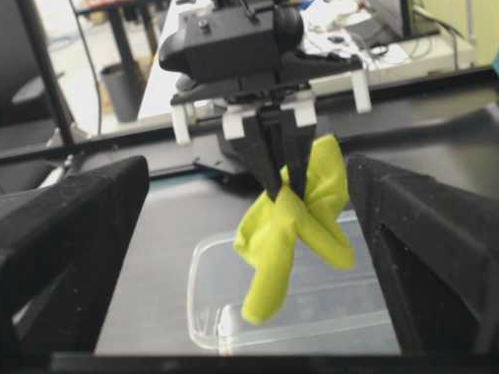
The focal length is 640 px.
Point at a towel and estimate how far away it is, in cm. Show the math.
Pixel: (292, 221)
Edge pixels: (235, 235), (339, 224)
Apparent size = √((339 - 235)² + (235 - 224)²) = 105 px
Actual size ≈ 6.7 cm
Distance = focal length · actual size / apparent size = 640 · 6.7 / 105 = 40.8 cm
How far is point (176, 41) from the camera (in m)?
0.450
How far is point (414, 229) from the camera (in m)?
0.122
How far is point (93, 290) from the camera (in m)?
0.133
